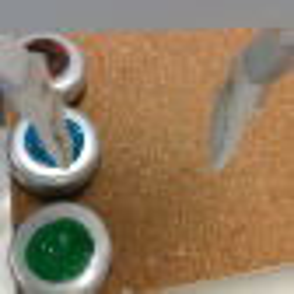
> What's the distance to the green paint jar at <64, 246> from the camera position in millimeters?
244 millimeters.
